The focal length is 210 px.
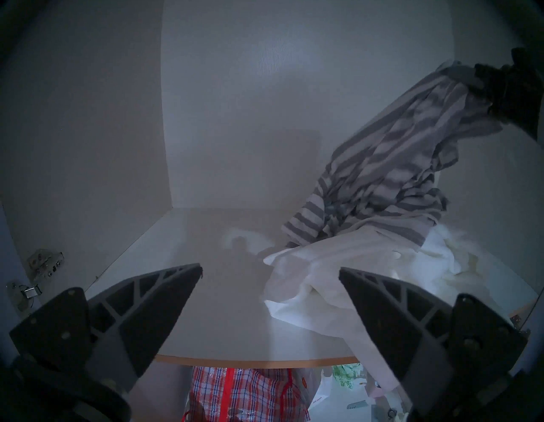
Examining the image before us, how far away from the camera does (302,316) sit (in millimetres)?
282

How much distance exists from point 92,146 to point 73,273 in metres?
0.221

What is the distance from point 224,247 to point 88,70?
433mm

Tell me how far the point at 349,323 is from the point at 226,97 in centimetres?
60.5

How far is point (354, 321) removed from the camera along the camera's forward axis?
0.905 ft

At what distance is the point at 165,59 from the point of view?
1.667ft

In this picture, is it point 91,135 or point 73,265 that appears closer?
point 73,265

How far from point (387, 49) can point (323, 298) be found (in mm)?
712

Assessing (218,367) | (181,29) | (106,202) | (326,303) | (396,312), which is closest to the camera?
(396,312)

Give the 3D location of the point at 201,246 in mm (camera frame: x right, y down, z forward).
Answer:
(-156, 84, 464)

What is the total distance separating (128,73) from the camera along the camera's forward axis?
39.0 cm

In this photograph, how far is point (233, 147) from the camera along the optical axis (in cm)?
61.5

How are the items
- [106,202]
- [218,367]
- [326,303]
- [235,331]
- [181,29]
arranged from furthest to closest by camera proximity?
[181,29], [106,202], [326,303], [235,331], [218,367]

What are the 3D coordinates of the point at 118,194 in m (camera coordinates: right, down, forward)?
(-0.322, -0.032, 0.406)

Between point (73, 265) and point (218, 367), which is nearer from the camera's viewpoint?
point (218, 367)

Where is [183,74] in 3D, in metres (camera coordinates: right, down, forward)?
(-0.242, -0.379, 0.529)

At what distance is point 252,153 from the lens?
624 mm

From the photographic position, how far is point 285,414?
1.516 feet

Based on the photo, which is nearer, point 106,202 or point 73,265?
point 73,265

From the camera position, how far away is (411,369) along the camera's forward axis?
5.4 centimetres

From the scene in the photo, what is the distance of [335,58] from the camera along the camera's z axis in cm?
53.7

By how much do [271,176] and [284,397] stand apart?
652 mm

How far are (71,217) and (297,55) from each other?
2.116ft
